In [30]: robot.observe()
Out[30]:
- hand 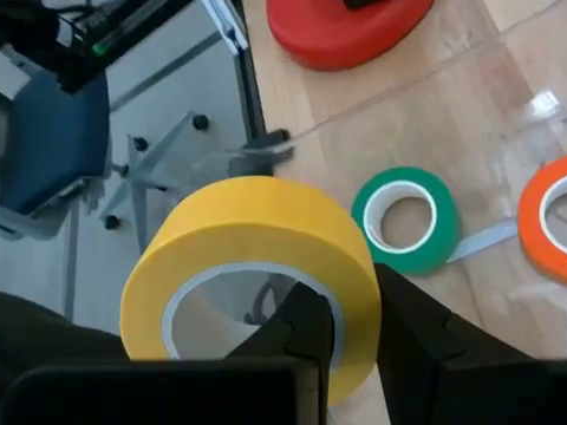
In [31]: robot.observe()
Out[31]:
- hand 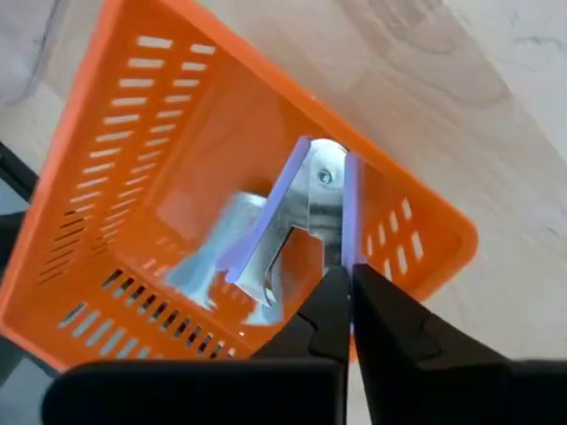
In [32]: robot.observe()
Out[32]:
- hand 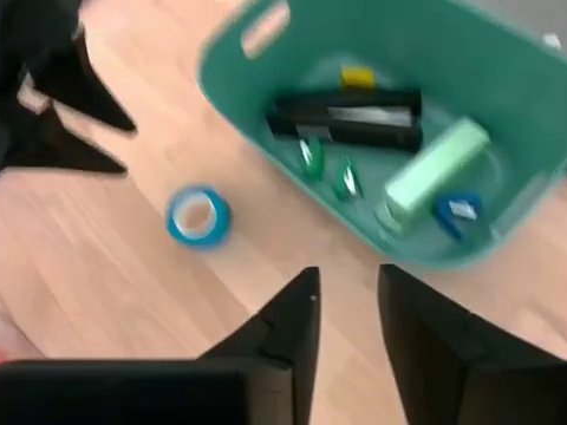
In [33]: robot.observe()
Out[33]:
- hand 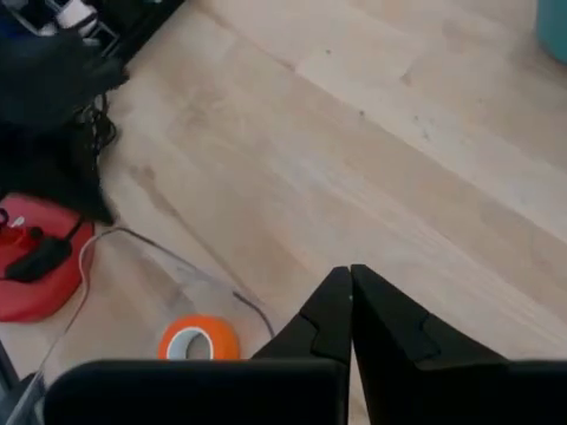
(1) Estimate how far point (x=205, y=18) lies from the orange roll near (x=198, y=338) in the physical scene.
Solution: 37.2 cm.
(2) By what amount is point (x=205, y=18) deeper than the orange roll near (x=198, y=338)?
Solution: 12.9 cm.
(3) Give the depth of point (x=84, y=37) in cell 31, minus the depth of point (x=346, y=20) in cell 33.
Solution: -23.1 cm.
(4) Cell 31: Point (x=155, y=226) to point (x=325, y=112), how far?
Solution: 12.6 cm.
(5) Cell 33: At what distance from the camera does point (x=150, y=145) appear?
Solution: 43.8 cm.
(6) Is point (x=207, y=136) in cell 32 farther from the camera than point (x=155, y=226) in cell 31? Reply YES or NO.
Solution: YES.
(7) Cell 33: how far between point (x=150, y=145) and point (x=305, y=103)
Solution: 18.3 cm.
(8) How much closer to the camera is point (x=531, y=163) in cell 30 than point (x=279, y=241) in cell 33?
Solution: 13.4 cm.
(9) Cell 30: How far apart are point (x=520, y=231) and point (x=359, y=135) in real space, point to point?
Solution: 13.2 cm.
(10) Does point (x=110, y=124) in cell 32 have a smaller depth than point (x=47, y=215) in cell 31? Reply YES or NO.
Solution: NO.
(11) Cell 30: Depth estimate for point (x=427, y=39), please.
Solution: 26.6 cm.
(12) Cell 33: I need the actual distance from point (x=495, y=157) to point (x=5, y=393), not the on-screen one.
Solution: 51.2 cm.
